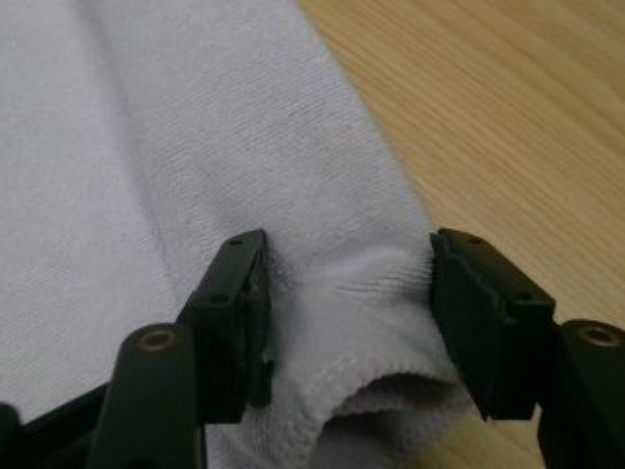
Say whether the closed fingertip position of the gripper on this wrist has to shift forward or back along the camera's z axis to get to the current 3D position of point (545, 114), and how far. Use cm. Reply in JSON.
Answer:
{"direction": "forward", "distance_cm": 3.3}

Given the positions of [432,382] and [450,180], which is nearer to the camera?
[432,382]

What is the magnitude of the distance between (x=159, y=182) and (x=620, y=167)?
145 millimetres

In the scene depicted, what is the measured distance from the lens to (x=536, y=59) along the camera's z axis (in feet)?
0.50

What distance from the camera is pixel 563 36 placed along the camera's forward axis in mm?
158

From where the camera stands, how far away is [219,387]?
0.07 meters

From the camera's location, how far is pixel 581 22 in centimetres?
16.1

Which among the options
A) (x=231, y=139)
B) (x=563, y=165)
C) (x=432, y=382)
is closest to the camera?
(x=432, y=382)

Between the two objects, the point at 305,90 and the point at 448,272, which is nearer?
the point at 448,272

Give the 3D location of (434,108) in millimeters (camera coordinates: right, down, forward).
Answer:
(42, -43, 144)

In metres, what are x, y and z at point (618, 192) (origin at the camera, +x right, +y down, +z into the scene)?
(0.098, -0.014, 0.135)

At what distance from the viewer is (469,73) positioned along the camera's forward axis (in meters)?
0.15

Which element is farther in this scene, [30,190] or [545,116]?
[545,116]

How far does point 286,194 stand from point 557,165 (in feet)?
0.31

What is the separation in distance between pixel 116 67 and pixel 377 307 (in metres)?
0.11

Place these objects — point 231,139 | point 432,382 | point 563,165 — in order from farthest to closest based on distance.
point 563,165 > point 231,139 > point 432,382

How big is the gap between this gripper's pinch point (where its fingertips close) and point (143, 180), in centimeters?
6.0

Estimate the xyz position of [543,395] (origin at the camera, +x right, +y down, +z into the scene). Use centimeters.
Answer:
(3.8, 2.6, 6.8)

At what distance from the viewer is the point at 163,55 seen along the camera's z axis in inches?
4.88

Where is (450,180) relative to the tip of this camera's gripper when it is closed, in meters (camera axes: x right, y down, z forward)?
(0.035, -0.024, 0.022)

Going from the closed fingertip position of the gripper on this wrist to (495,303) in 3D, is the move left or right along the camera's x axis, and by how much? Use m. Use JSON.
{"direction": "right", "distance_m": 0.021}

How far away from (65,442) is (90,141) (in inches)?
3.54

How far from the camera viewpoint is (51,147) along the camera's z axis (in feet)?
0.40

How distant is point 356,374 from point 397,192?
0.05 meters

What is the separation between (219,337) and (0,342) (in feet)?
0.20

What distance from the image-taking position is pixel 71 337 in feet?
0.32

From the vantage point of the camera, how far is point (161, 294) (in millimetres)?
104
